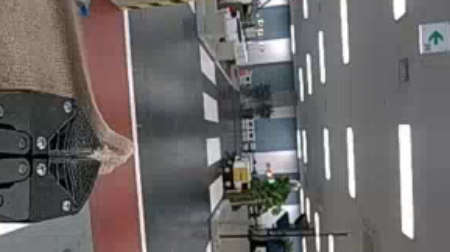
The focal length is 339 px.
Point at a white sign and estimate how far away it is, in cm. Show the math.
Pixel: (435, 38)
Edges: (435, 22), (435, 53)
Apparent size = 53 - 22 = 31 px
Real size ≈ 24.0 cm
Depth = focal length * real size / apparent size = 339 * 24.0 / 31 = 262.5 cm
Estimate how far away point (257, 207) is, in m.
8.854
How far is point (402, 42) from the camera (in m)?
3.646
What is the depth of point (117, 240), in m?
2.590
